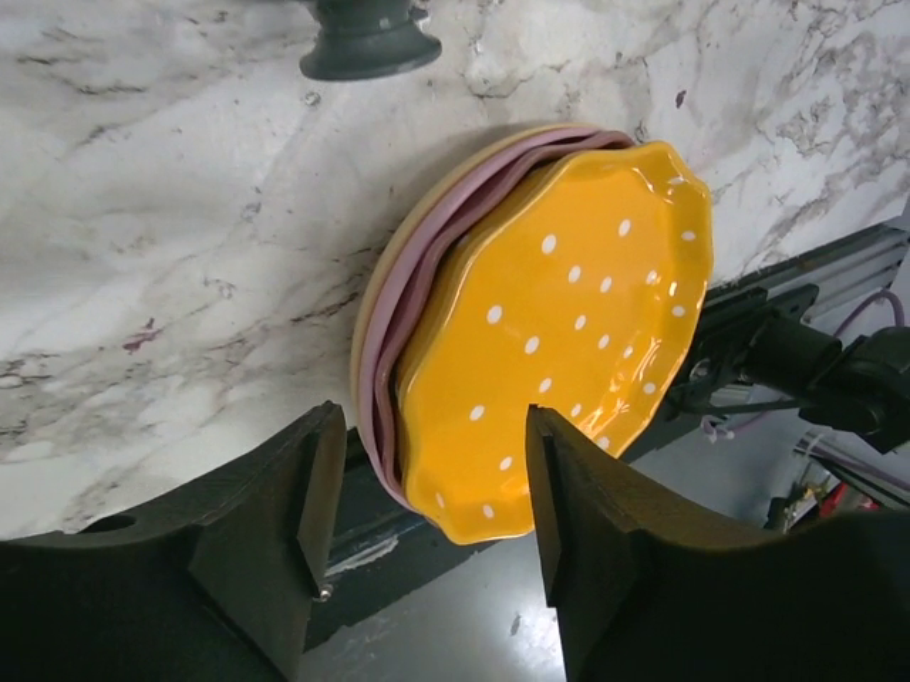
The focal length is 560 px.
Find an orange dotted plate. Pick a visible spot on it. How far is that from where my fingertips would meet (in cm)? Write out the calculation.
Where the fingertips would meet: at (434, 418), depth ≈ 14.9 cm
Orange dotted plate: at (563, 306), depth ≈ 24.8 cm
Ahead = object depth - fingertip depth = 24.8 - 14.9 = 9.9 cm
Right of the fingertips ≈ 5.3 cm
Down from the fingertips ≈ -3.7 cm
Total distance = √(ahead² + right² + down²) = √(9.9² + 5.3² + (-3.7)²) = 11.8 cm
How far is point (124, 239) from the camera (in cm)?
17.8
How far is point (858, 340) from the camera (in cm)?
45.1
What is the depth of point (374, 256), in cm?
23.7
